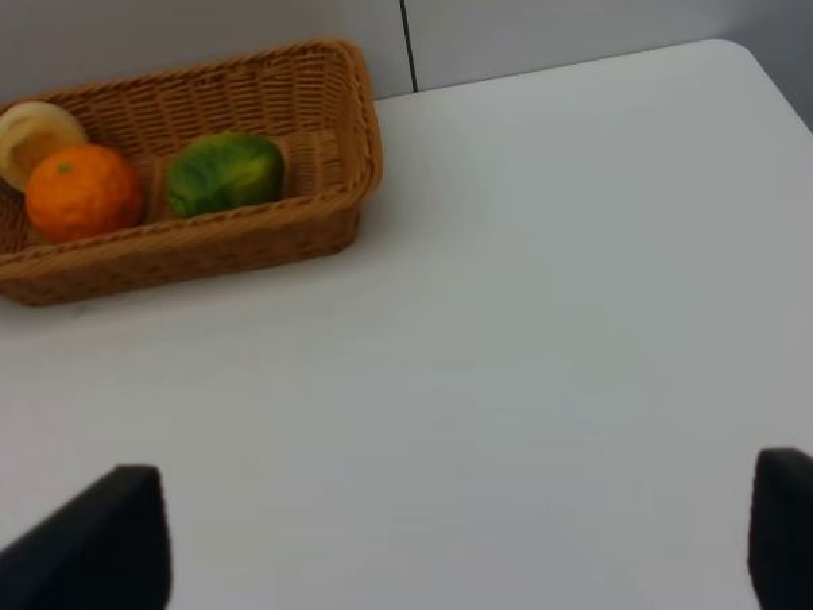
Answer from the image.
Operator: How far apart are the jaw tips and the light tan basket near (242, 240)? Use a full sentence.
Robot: The straight-line distance between the gripper tips and the light tan basket is 16.6 inches.
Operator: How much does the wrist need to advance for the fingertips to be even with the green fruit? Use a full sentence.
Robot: Projected onto the approach axis, the distance from the fingertips to the green fruit comes to 16.5 inches.
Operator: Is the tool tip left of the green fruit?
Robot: No.
